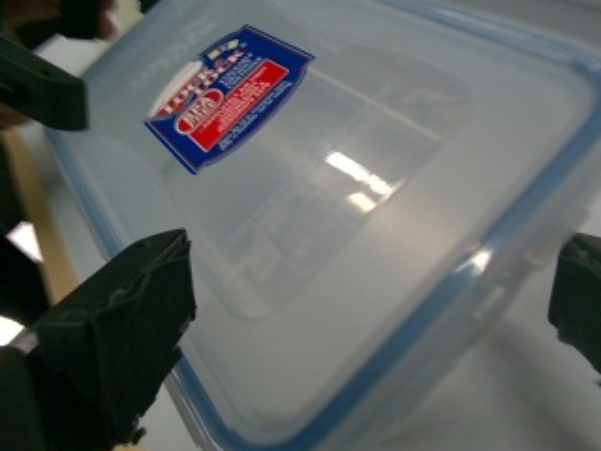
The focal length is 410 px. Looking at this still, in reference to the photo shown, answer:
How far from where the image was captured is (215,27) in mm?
160

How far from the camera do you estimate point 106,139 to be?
0.159 meters

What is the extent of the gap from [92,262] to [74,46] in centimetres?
25.4

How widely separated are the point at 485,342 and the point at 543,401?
0.023m

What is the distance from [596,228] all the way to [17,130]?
15.98 inches

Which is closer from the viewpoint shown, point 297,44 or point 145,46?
point 297,44

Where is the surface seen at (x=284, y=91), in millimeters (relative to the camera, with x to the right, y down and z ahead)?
(-5, -41, 126)

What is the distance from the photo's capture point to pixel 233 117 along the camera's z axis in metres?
0.130

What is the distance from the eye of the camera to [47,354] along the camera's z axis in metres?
0.061

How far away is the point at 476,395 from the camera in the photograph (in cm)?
12.7

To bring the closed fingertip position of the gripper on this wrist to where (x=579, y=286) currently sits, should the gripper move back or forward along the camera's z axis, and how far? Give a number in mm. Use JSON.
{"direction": "back", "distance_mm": 39}

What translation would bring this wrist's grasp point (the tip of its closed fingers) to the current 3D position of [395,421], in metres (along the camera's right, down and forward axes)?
(0.013, 0.059, 0.022)

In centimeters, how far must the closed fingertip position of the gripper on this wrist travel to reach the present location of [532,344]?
6.7

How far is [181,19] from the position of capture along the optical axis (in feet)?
0.575

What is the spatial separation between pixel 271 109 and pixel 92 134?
82 mm

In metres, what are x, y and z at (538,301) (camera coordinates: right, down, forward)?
(0.080, 0.026, 0.131)

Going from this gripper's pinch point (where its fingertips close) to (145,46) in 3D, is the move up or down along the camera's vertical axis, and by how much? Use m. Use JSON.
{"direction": "up", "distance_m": 0.083}

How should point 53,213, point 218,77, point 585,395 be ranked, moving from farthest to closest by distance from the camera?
point 53,213 > point 218,77 > point 585,395

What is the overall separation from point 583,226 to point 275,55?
0.121 metres

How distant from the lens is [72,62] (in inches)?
14.73

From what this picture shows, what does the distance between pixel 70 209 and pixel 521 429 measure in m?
0.271

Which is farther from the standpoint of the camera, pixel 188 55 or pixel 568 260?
pixel 188 55

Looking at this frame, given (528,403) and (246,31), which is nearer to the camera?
(528,403)

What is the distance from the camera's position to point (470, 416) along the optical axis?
12.6 centimetres

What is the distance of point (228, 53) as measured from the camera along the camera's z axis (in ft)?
0.480

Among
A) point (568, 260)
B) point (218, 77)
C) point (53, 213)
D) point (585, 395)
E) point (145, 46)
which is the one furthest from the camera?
point (53, 213)

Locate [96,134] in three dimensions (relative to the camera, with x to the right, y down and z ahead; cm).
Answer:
(-7.8, -3.5, 16.4)
